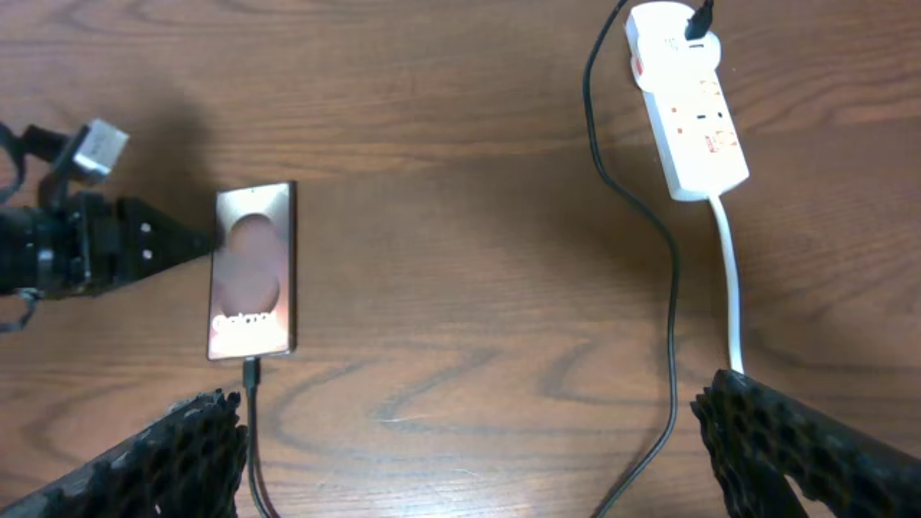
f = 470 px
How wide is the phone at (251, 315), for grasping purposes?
Looks like 77mm.

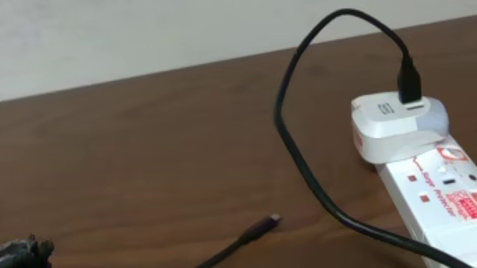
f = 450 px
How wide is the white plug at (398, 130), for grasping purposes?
Looks like 69mm.

